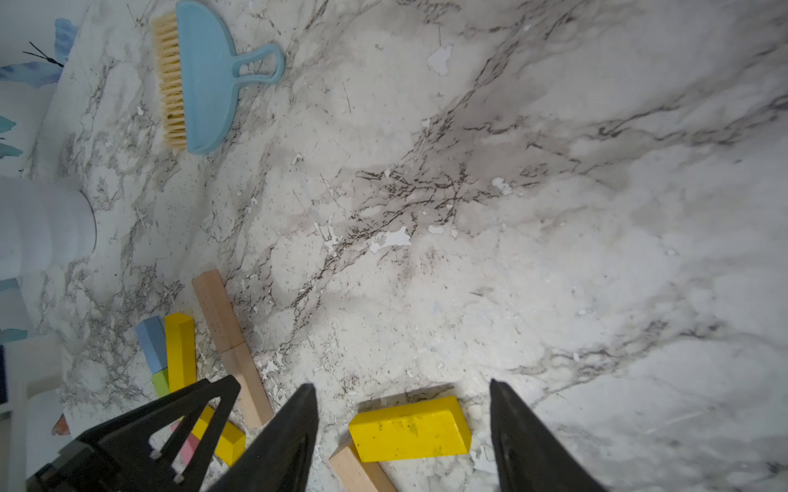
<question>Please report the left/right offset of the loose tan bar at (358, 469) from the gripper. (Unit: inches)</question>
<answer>Around 1.2 in left.</answer>
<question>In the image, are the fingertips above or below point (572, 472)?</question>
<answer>The fingertips appear above point (572, 472) in the image.</answer>
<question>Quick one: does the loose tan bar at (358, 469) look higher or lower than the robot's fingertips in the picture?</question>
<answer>The loose tan bar at (358, 469) is lower in the picture.</answer>
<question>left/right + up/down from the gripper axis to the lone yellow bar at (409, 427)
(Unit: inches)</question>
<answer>To line the gripper up with the lone yellow bar at (409, 427) in its own frame, it should move 0.3 in right and 4.2 in down.</answer>
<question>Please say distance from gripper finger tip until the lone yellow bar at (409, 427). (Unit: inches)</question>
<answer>Around 4.7 in to the lone yellow bar at (409, 427).</answer>
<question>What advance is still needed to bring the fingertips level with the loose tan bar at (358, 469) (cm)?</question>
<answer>I'd say 5.9 cm.</answer>
